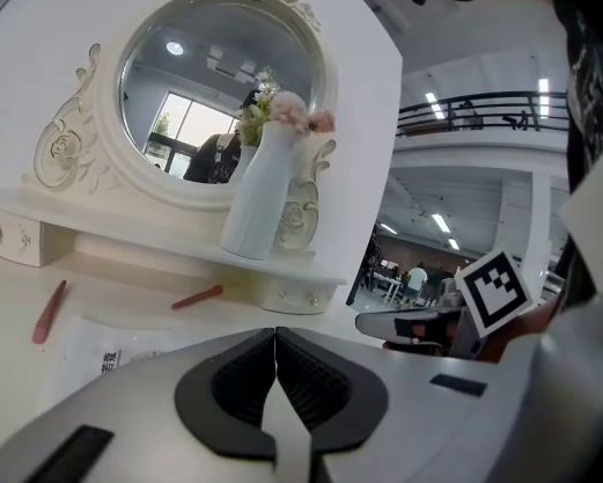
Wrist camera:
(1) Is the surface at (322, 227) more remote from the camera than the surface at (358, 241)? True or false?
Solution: False.
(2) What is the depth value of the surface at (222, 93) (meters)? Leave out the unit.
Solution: 0.29
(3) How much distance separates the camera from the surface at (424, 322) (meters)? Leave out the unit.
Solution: 0.16
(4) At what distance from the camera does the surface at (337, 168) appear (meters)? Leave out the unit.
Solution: 0.48
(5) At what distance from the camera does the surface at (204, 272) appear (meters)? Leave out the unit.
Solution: 0.32
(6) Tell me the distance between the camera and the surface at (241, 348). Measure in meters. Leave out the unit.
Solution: 0.07
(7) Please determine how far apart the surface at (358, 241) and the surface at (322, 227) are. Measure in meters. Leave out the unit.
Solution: 0.20
